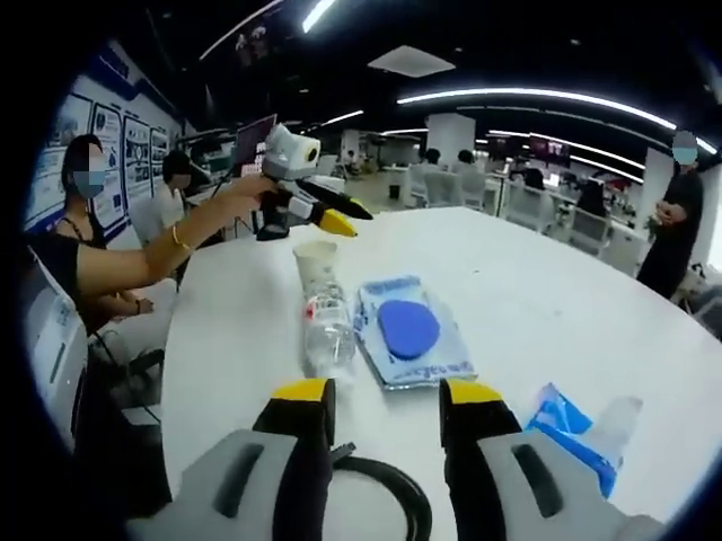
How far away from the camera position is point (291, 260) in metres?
0.521

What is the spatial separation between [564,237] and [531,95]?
10.378ft

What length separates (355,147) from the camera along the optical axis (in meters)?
4.747

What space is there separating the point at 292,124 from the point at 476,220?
17.933 ft

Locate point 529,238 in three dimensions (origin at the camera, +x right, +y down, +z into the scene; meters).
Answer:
(0.553, -0.136, 0.771)

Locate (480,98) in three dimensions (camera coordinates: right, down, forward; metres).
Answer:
(2.048, -3.699, 3.699)

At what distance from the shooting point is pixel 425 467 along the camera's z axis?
0.159 m

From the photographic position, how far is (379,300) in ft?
1.207

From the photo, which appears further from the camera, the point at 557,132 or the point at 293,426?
the point at 557,132

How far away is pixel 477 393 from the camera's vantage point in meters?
0.086

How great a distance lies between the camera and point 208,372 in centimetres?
22.5

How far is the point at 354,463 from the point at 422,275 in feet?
1.223

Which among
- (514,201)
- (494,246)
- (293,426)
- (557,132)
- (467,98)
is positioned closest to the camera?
(293,426)

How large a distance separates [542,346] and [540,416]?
0.600 ft

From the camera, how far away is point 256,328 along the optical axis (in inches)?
12.27

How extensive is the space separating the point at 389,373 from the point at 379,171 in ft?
16.844

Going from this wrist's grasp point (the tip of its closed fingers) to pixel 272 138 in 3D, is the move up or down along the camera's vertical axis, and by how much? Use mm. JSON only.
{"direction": "up", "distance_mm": 244}

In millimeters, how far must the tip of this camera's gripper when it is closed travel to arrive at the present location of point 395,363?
141

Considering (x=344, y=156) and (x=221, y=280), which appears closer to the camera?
(x=221, y=280)

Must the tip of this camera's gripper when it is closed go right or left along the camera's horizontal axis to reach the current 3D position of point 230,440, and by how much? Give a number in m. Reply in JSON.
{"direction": "left", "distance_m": 0.059}

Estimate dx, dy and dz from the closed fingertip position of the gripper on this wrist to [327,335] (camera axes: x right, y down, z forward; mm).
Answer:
(-69, 9, 114)

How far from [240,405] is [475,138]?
5.295 m

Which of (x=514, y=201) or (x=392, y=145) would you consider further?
(x=392, y=145)

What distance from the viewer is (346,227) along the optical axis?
27.3 centimetres

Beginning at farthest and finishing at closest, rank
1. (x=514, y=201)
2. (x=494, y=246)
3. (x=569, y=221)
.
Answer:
(x=514, y=201) > (x=569, y=221) > (x=494, y=246)

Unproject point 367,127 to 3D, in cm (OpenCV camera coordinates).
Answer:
(-33.6, -323.9, 455.8)

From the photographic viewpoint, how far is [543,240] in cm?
76.9
